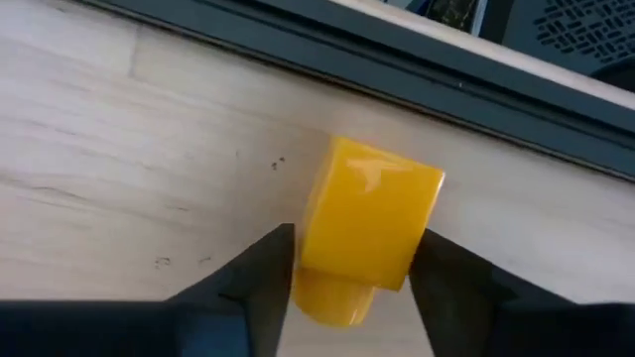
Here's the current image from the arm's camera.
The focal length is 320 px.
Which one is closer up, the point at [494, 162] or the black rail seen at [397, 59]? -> the black rail seen at [397, 59]
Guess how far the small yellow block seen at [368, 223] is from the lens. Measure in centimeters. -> 9.1 centimeters
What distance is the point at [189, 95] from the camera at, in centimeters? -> 11.3 centimeters
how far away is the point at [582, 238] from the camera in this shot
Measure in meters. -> 0.134 meters
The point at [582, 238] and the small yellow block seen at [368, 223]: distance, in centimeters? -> 10.8 centimeters
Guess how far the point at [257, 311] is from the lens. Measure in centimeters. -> 6.4 centimeters
